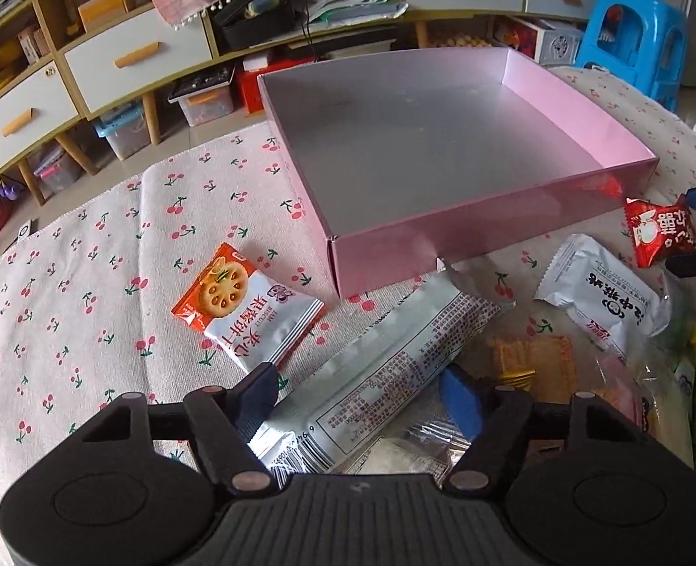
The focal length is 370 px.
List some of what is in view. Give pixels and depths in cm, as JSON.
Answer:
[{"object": "pink box", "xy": [487, 232], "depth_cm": 18.2}, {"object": "long silver snack pack", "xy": [392, 362], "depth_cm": 13.1}]

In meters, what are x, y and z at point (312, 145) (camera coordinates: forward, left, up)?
(0.262, 0.027, 0.102)

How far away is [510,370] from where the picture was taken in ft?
0.450

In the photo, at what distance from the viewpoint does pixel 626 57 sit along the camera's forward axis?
98.5cm

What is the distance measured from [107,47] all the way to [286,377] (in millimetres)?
940

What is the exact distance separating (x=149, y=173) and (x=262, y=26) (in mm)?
724

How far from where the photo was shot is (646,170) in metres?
0.188

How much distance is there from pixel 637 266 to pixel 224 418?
0.247 metres

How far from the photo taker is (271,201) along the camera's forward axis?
0.234 meters

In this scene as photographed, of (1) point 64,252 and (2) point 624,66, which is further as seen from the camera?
(2) point 624,66

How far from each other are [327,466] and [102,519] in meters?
0.089

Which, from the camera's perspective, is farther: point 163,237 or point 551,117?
point 551,117

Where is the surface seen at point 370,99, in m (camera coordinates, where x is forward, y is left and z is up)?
(0.300, -0.019, 0.162)

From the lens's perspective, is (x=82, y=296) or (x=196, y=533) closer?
(x=196, y=533)

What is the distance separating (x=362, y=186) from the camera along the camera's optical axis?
0.235 m

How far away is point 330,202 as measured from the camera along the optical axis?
22.7 cm

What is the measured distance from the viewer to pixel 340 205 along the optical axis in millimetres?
225

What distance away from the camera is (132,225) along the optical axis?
0.238m
